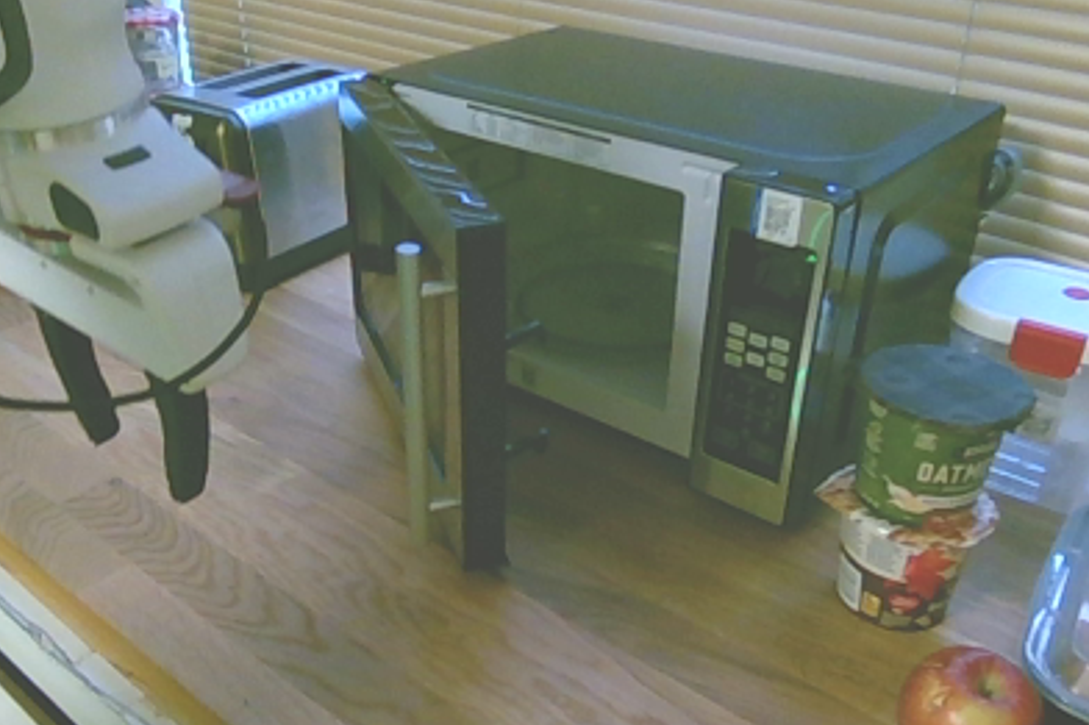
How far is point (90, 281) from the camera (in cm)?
54.1
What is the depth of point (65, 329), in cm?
61.3
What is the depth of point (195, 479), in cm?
60.7
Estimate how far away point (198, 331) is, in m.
0.508
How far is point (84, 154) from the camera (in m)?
0.493
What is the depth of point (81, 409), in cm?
64.1
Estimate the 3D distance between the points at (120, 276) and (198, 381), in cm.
6.3
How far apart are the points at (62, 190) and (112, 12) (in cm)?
8.2
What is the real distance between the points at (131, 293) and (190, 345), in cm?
4.3
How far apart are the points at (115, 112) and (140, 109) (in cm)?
1.7
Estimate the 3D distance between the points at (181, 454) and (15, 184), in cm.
16.4
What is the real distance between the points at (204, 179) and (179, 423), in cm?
13.9
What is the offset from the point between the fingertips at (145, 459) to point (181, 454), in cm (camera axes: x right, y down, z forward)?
3.6, -0.6, -5.1
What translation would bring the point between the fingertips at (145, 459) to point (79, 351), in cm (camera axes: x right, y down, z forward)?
-3.4, -6.3, -1.3
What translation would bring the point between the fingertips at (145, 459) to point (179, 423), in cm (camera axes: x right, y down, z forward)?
3.8, -2.3, -6.5
